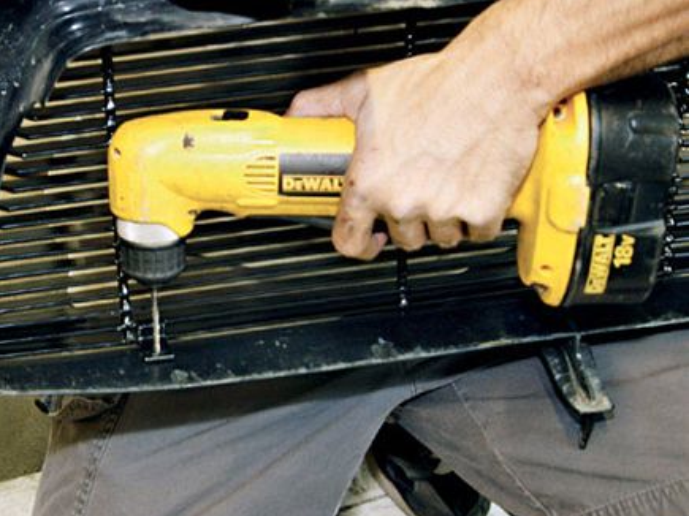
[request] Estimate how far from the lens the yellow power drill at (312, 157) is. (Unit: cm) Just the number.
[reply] 103.9
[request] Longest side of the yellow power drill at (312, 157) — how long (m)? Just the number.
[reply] 0.350
